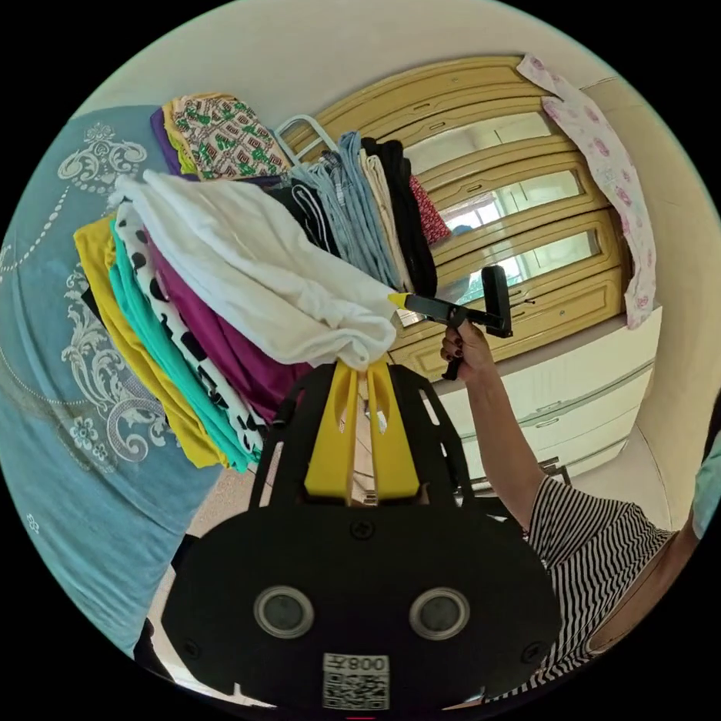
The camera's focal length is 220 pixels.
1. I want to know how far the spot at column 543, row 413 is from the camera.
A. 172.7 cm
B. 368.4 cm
A.
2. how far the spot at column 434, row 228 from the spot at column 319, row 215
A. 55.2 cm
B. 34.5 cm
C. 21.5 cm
A.
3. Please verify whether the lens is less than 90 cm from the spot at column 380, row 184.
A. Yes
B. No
A.
